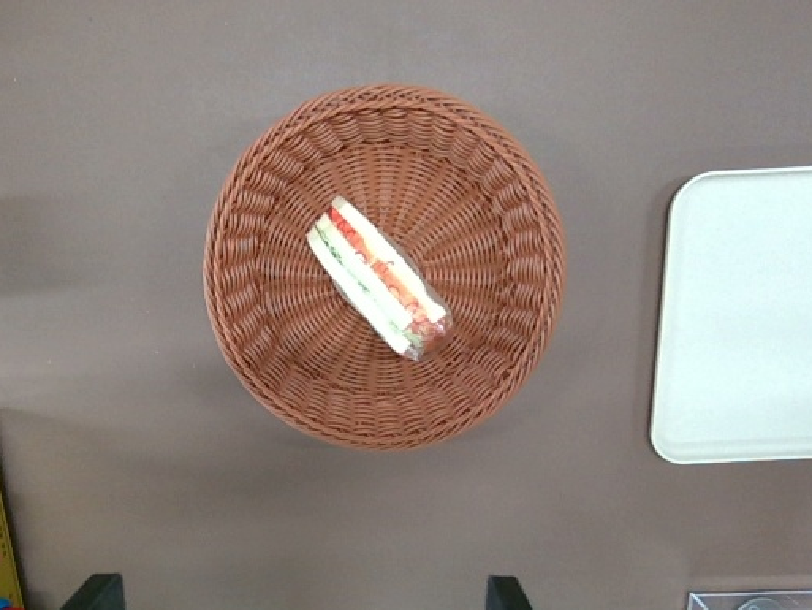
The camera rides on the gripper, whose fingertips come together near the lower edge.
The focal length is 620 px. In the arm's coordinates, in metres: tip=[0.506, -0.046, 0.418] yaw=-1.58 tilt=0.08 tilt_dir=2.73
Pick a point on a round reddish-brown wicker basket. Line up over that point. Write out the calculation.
Round reddish-brown wicker basket: pixel (440, 178)
Where the gripper would land: (353, 339)
Offset right in the picture: about 0.076 m
Offset up in the picture: about 0.137 m
Picture right, in the arm's axes = (cos(yaw), sin(yaw)) = (cos(-1.58), sin(-1.58)) = (-0.009, -1.000)
Picture up, in the arm's axes = (-sin(yaw), cos(yaw)) = (1.000, -0.009)
Move = offset right * picture right + offset up * picture up = 0.076 * (-0.009, -1.000) + 0.137 * (1.000, -0.009) = (0.136, -0.077) m
New position = tip + move = (0.506, -0.046) + (0.136, -0.077) = (0.642, -0.123) m
Length of the move = sqrt(0.136^2 + (-0.077)^2) = 0.156 m
Lined up before moving (within 0.02 m)? 0.156 >= 0.02, so no
